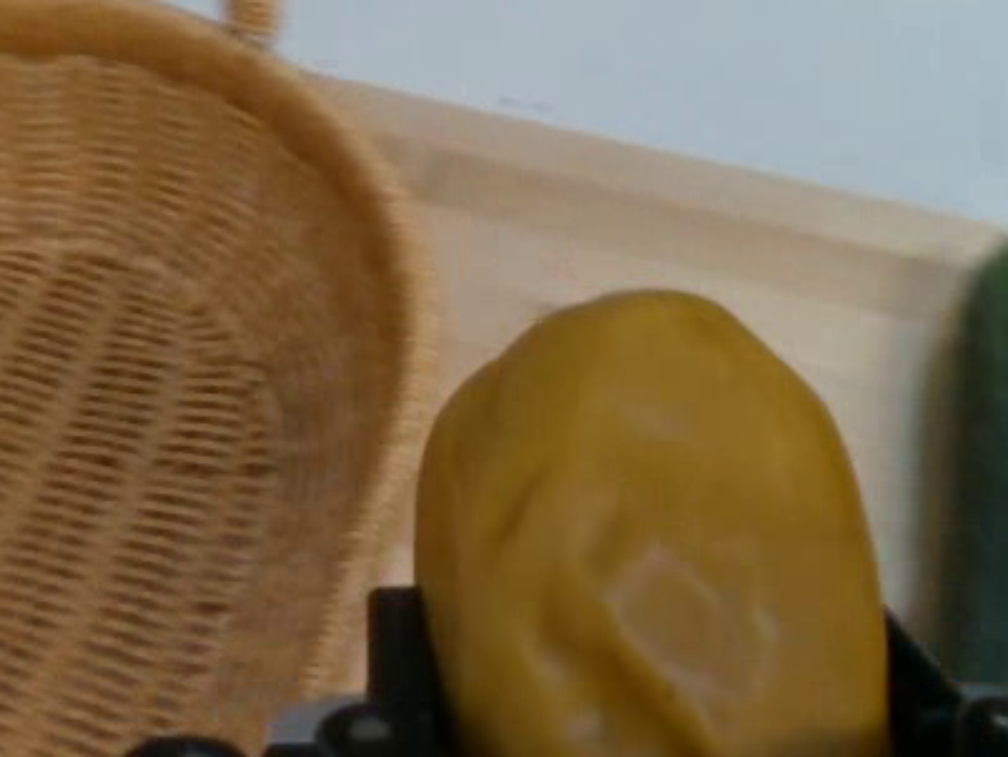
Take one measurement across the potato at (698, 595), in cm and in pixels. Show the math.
Physical span: about 4.6 cm
Edge pixels: (429, 621), (878, 578)
Span in the image = sqrt((878 - 429)^2 + (621 - 578)^2) = 451 px
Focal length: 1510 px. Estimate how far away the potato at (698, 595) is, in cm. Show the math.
Depth = focal length * physical span / span in the image = 1510 * 4.6 / 451 = 15.4 cm
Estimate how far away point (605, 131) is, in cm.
53.2
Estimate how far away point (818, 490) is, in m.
0.157
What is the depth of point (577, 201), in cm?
49.3
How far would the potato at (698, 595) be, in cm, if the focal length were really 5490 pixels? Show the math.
Depth = focal length * physical span / span in the image = 5490 * 4.6 / 451 = 56.0 cm
